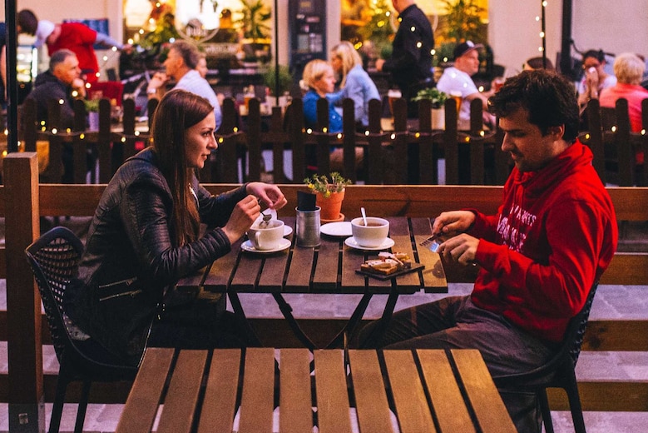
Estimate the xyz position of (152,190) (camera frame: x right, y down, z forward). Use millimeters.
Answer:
(-484, -74, 2350)

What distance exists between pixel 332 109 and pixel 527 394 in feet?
12.8

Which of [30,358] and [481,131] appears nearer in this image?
[30,358]

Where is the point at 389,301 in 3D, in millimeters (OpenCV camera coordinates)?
(193, 247, 2444)

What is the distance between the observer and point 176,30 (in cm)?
1100

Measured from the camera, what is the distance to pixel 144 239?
2.32 metres

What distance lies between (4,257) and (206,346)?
830mm

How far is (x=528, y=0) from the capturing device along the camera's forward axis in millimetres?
12084

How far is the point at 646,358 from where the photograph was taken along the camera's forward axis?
12.9ft

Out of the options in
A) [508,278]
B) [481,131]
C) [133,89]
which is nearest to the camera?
[508,278]

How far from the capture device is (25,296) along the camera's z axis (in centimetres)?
278

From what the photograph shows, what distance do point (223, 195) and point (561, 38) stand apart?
1030cm

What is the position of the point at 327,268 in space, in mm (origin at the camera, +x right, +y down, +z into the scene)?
(9, 146, 2343)

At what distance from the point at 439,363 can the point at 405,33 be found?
16.6 feet

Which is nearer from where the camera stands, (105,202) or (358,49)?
(105,202)

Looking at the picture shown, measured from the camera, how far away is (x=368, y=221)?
2.64m

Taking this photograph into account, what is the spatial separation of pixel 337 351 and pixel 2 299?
3.54 meters

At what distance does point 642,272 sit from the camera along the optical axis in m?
2.83

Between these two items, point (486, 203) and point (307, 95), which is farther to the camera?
point (307, 95)

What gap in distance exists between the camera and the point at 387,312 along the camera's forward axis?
97.4 inches

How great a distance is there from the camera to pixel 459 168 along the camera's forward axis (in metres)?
6.12

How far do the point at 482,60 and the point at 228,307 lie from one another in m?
7.20

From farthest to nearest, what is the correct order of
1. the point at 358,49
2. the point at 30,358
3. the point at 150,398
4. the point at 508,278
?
the point at 358,49, the point at 30,358, the point at 508,278, the point at 150,398
